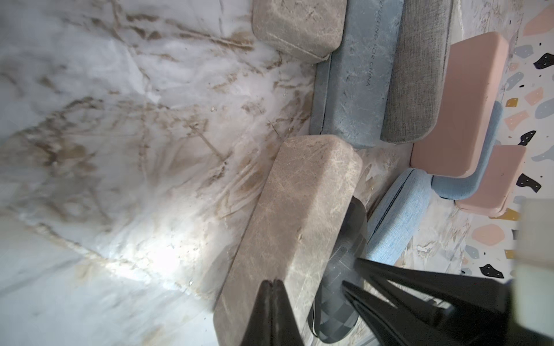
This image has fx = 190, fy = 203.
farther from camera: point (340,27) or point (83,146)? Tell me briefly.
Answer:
Point (340,27) is farther.
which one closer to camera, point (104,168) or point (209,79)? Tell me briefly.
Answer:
The nearer one is point (104,168).
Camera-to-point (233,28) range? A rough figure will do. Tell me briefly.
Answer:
Estimated at 14 centimeters.
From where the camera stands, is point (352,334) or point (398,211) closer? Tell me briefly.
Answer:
It's point (398,211).
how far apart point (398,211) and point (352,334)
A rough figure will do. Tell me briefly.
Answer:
Around 19 centimeters, point to point.
